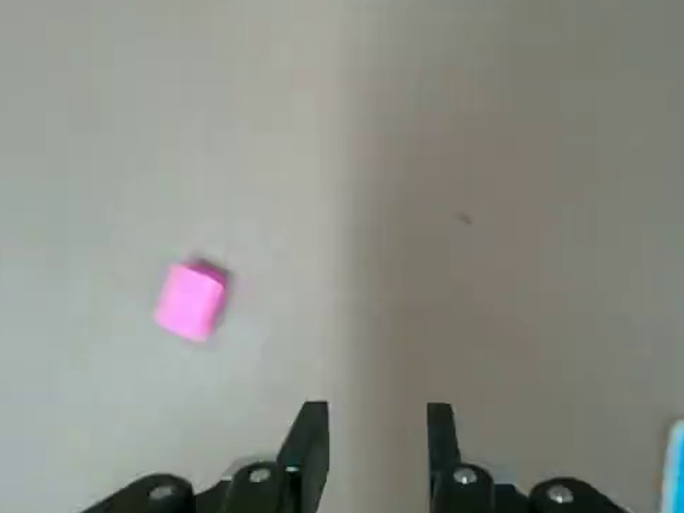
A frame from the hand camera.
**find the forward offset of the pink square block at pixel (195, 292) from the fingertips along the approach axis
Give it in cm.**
~11.3 centimeters

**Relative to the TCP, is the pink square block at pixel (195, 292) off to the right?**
no

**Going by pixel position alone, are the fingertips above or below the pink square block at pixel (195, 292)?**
below

